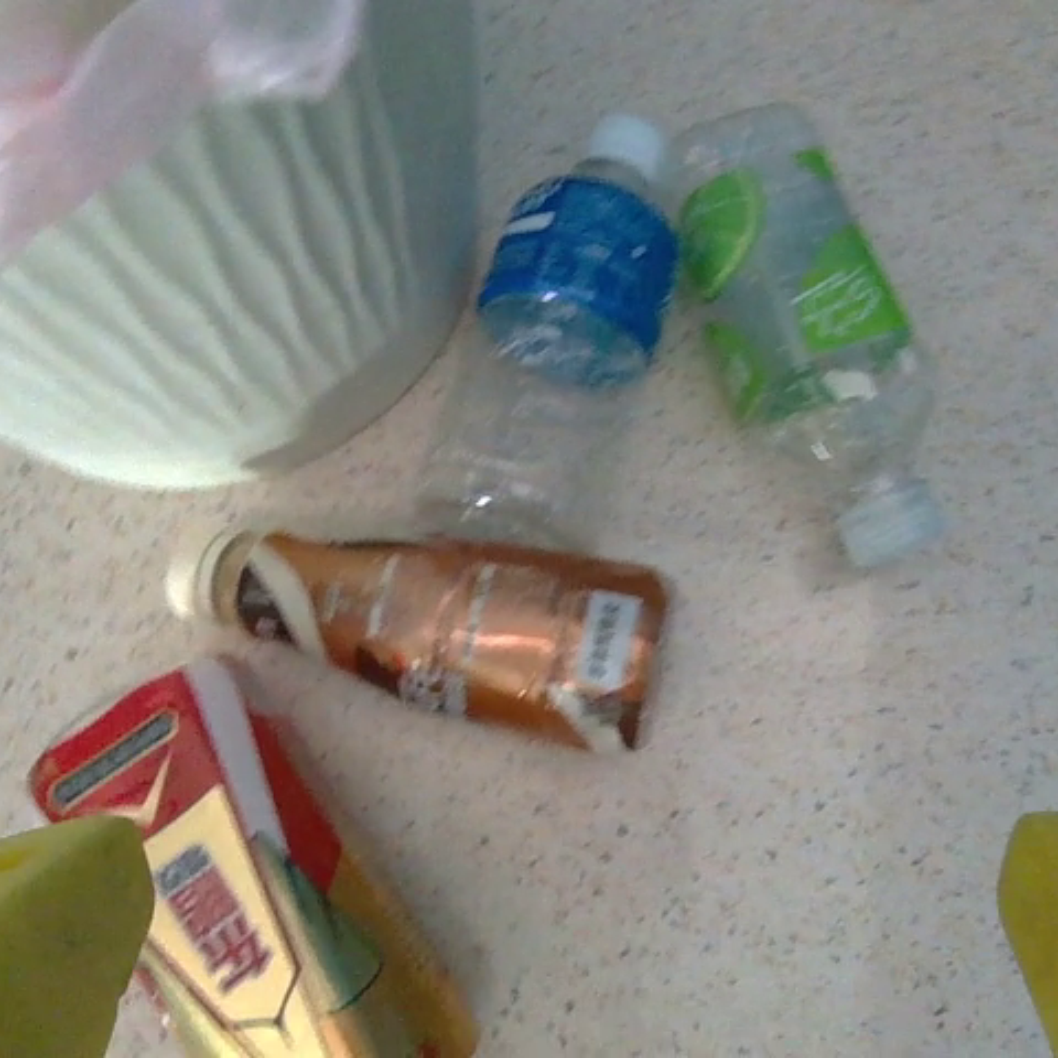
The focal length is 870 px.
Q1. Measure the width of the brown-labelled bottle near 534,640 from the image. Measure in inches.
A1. Around 1.9 inches.

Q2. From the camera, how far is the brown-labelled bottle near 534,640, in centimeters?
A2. Around 24.6 centimeters.

